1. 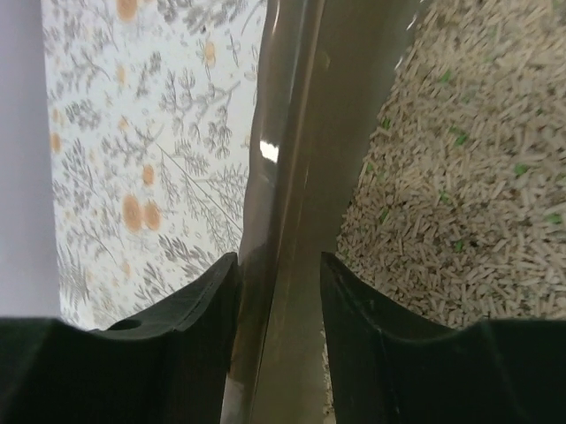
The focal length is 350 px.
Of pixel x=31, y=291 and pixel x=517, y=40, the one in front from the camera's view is pixel x=517, y=40.
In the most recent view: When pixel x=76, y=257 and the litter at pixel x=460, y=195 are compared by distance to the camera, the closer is the litter at pixel x=460, y=195.
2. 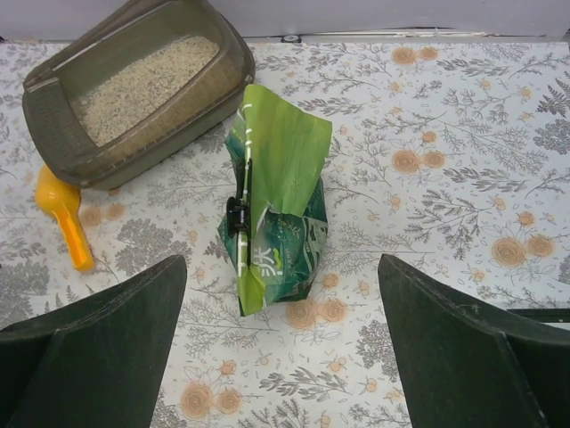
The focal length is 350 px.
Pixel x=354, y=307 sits 45.3 centimetres from the camera.
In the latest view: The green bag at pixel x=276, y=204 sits 36.9 centimetres from the camera.
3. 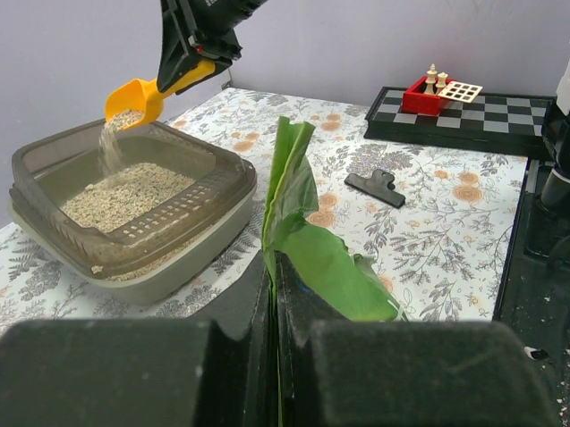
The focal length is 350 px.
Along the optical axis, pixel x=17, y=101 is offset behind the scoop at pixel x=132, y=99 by 9.6 centimetres.
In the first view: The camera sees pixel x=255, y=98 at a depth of 23.0 centimetres.
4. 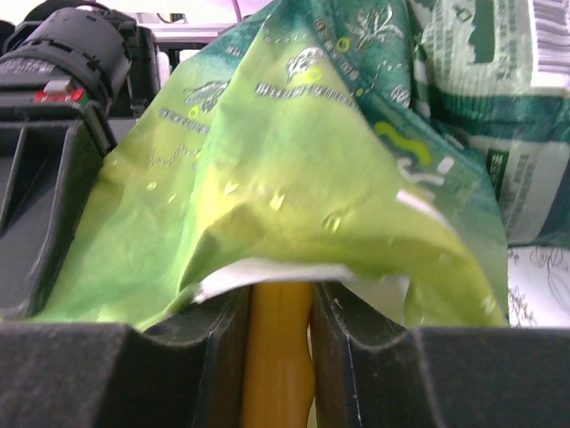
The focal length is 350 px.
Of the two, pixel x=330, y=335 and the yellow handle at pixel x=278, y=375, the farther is the yellow handle at pixel x=278, y=375.
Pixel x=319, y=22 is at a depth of 14.1 centimetres.
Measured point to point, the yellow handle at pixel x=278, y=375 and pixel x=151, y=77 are 27.8 centimetres apart.
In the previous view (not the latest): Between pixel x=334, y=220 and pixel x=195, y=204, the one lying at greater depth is pixel x=334, y=220.
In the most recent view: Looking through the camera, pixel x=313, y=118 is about 11.2 centimetres away.
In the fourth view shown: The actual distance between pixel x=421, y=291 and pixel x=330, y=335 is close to 4.8 centimetres.
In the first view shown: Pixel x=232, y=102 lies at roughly 24.4 centimetres from the camera.
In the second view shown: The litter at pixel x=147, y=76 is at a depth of 62.5 centimetres.
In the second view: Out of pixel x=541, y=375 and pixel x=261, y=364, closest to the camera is pixel x=541, y=375.
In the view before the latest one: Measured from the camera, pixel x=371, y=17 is 70.5 centimetres away.
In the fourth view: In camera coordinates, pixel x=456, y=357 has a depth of 3.3 centimetres.
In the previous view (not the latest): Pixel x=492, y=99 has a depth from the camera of 65.1 centimetres.
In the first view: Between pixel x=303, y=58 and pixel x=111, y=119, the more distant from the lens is pixel x=111, y=119.
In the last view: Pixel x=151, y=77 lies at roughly 29.5 centimetres from the camera.
